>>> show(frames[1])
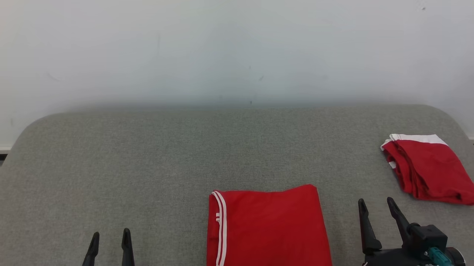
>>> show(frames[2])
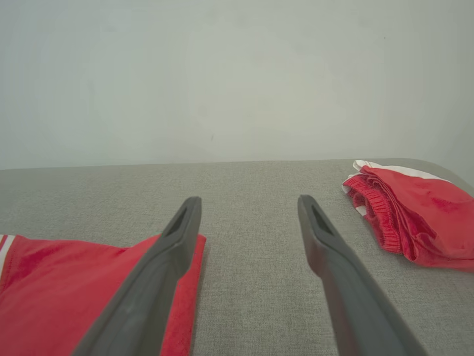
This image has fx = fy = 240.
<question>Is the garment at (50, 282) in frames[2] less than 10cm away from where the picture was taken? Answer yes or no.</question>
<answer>No</answer>
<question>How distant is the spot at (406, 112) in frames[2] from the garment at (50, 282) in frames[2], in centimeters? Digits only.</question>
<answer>66.5</answer>
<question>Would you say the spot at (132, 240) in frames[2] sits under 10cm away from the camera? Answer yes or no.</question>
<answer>No</answer>
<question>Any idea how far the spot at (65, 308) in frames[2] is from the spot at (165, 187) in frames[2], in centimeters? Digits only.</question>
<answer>21.4</answer>
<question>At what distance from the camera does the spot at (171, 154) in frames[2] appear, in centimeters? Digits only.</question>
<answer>63.5</answer>
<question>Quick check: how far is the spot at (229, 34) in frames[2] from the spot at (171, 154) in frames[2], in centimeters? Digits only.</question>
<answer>30.1</answer>
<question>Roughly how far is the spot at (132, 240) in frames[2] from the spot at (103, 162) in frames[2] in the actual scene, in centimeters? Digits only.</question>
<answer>46.2</answer>
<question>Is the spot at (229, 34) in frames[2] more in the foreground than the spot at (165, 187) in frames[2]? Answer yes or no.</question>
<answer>No</answer>
